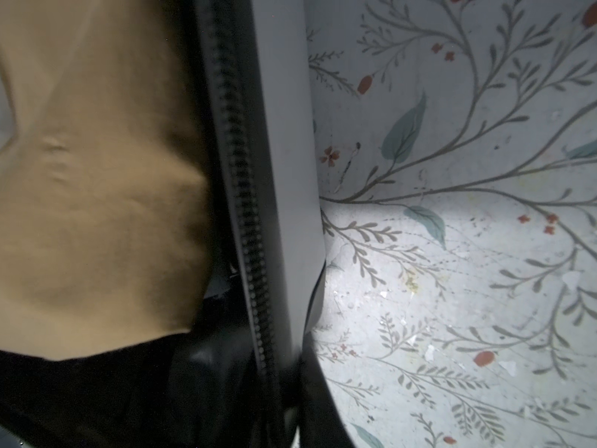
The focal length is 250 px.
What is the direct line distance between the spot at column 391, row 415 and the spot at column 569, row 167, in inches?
6.4 in
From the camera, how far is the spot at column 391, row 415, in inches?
6.9 in
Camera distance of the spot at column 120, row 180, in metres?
0.064 m
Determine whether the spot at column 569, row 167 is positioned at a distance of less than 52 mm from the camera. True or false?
false
